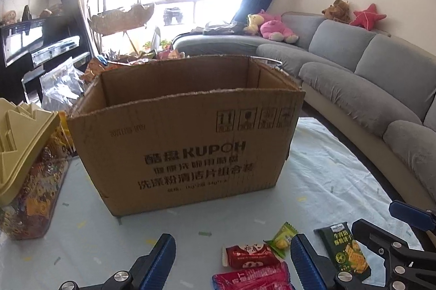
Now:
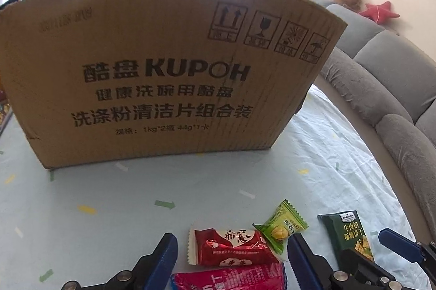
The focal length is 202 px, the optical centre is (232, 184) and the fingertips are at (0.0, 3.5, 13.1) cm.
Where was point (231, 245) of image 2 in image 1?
[248, 253]
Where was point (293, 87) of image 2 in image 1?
[278, 145]
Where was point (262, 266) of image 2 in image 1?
[270, 266]
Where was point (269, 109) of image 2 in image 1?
[265, 162]
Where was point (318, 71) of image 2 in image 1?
[292, 129]
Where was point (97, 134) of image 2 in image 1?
[155, 193]
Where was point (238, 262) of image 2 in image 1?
[254, 264]
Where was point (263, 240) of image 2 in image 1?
[269, 249]
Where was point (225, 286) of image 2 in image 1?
[247, 279]
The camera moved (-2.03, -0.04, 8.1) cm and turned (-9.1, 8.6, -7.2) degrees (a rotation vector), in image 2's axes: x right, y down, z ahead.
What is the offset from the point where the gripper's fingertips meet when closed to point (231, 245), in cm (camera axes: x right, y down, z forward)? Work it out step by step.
In image 1: (248, 253)
Lens distortion: too large to triangulate
Depth by eye ≈ 12.1 cm
Right of the camera ≈ -0.1 cm
Down from the camera ≈ 3.8 cm
Offset = (right, down, depth) - fingertips = (-0.1, 3.8, 12.1) - (0.0, 3.5, 13.1) = (-0.1, 0.3, -1.0) cm
Between the fingers? yes
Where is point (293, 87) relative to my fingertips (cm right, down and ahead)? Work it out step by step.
In image 1: (278, 145)
Lens distortion: too large to triangulate
Depth by eye ≈ 13.6 cm
Right of the camera ≈ 4.6 cm
Down from the camera ≈ -7.4 cm
Offset = (right, down, depth) - fingertips = (4.6, -7.4, 13.6) - (0.0, 3.5, 13.1) = (4.6, -10.9, 0.5) cm
Between the fingers? no
